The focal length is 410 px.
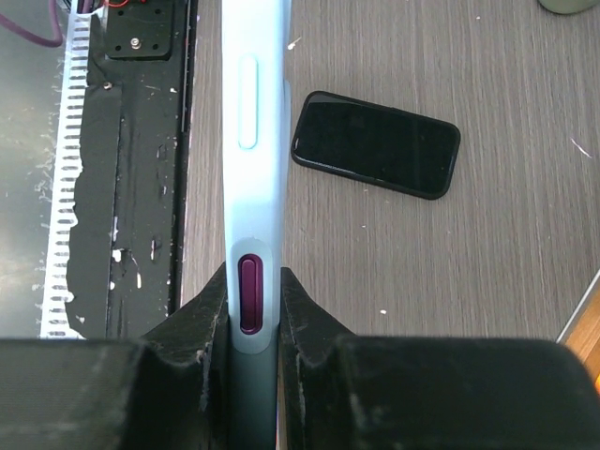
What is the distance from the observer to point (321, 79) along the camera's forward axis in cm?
41.0

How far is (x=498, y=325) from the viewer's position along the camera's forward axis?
1.243ft

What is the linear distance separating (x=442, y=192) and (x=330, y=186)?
0.334 ft

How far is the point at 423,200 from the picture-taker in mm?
394

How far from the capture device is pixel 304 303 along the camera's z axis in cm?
10.4

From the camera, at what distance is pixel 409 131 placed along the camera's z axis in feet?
1.29

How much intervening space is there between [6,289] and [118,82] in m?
0.24

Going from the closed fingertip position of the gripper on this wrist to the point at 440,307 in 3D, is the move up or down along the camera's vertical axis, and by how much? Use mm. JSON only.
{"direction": "down", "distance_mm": 58}

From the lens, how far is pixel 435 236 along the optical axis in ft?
1.28

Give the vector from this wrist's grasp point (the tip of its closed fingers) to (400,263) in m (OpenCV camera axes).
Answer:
(0.109, 0.019, 0.237)

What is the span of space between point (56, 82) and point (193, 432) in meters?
0.46

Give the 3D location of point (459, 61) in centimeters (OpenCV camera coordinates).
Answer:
(15.7, -16.2, 41.3)

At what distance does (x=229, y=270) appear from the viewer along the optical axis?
0.09 m

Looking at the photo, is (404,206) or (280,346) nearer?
(280,346)

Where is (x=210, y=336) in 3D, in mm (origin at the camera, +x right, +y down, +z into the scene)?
(-18, 22, 79)

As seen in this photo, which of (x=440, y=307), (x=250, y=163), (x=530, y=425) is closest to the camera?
(x=530, y=425)

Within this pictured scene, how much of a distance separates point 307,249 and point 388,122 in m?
0.14

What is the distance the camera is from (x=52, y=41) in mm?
413

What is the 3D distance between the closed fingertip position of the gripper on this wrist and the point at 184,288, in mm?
256

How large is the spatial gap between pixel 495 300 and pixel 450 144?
0.486 ft

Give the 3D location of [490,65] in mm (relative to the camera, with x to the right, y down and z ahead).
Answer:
(186, -157, 413)

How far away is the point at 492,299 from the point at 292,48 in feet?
1.01

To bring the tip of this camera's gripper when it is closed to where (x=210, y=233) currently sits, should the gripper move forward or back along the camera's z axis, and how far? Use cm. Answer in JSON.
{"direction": "forward", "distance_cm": 24.0}

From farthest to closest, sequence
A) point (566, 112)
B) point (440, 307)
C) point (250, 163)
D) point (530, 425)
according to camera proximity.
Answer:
point (566, 112) > point (440, 307) > point (250, 163) > point (530, 425)

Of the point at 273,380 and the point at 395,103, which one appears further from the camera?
the point at 395,103

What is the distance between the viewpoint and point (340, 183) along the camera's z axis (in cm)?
39.6

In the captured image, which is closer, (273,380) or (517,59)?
(273,380)
